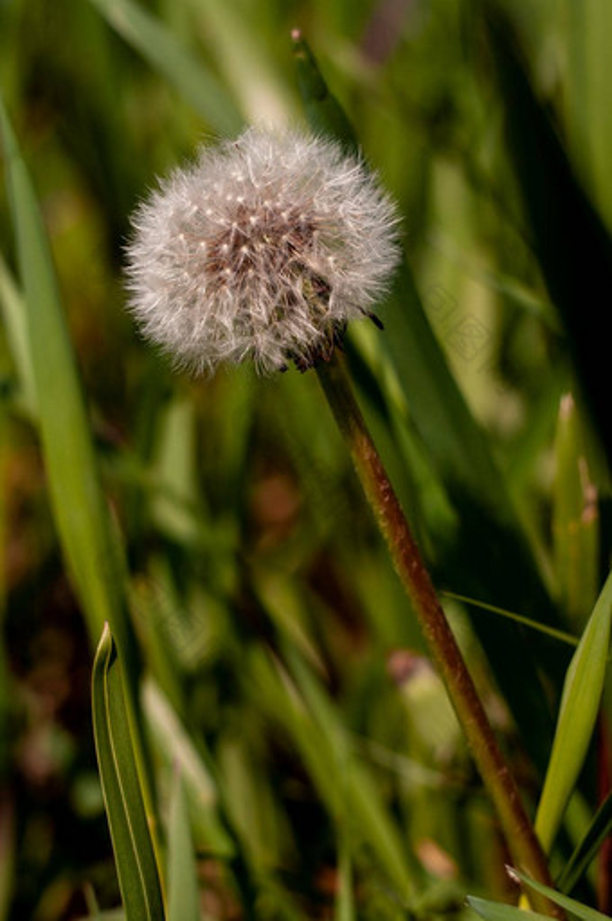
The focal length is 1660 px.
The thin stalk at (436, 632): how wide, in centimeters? Best guess: 0.4 centimeters.
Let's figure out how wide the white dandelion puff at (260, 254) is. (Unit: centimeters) Maybe 4.2 centimeters.
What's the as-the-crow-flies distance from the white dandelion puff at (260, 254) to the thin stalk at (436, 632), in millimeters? About 63 millimeters, straight-line.
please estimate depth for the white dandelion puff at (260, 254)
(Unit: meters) Approximately 0.246 meters.
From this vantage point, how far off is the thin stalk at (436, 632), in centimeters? Approximately 25.2 centimeters.
